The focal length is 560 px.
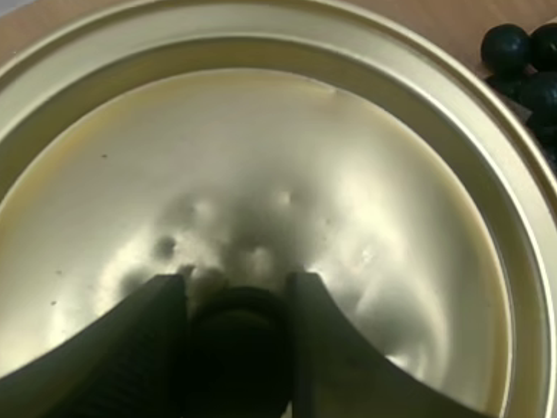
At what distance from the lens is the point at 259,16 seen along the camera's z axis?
0.491 feet

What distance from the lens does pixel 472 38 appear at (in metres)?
0.271

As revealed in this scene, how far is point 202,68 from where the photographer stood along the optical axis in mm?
154

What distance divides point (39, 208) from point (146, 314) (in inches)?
2.65

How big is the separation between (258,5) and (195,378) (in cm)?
9.6

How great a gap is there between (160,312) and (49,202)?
0.206 ft

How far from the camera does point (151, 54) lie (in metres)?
0.151

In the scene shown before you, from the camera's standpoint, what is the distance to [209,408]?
115 mm

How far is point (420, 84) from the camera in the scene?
148 millimetres

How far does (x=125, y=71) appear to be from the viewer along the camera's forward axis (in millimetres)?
151

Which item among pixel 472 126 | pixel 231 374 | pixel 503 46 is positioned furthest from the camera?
pixel 503 46

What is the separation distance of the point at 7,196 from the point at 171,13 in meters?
0.066

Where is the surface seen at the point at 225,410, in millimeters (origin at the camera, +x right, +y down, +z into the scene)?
(-10, 40, 114)

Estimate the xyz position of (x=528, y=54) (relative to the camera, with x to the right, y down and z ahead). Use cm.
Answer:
(10.5, -6.5, 22.5)

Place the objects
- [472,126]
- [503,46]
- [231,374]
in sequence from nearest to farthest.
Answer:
1. [231,374]
2. [472,126]
3. [503,46]

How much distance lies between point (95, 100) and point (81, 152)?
1.5 centimetres

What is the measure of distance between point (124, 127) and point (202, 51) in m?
0.030

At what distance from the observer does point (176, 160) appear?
5.98 inches

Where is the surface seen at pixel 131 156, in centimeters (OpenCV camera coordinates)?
(-3.9, -1.4, 15.2)

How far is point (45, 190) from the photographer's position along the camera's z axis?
152 millimetres

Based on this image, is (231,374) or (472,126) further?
(472,126)

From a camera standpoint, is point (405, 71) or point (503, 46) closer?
point (405, 71)
